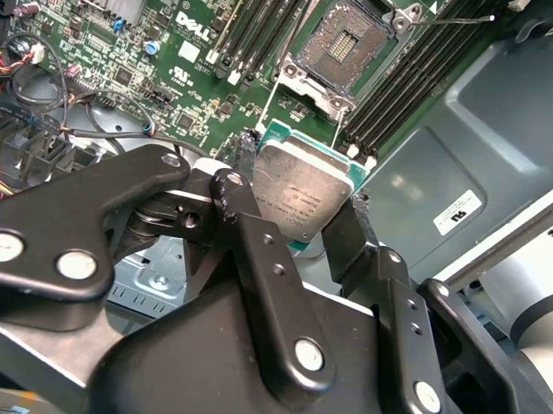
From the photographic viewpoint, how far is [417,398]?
67mm

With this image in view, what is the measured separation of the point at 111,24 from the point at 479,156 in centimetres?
27.3

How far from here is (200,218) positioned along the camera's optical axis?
11.2 centimetres

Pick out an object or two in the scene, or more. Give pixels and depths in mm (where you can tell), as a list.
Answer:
- thin metal cpu cover [309,83]: 273 mm
- small flat square cpu [303,184]: 142 mm
- thin wire locking levers [459,19]

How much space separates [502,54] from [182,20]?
23.5 cm

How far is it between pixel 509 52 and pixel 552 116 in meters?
0.081

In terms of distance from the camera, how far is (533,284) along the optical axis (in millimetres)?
329

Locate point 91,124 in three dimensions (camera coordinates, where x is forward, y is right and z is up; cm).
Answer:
(29.5, -15.8, 7.1)

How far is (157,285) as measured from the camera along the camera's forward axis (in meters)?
0.301

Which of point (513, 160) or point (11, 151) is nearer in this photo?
point (513, 160)

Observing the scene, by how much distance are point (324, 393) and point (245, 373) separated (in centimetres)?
1.5

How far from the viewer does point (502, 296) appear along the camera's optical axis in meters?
0.356

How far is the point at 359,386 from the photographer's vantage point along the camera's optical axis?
0.235 feet

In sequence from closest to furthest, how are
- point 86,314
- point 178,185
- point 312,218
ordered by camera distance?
1. point 86,314
2. point 178,185
3. point 312,218

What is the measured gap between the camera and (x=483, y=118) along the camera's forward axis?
23.9 cm

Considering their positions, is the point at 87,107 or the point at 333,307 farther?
the point at 87,107

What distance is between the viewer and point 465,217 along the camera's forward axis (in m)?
0.209

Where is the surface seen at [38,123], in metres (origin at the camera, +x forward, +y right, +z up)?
(0.254, -0.176, 0.062)
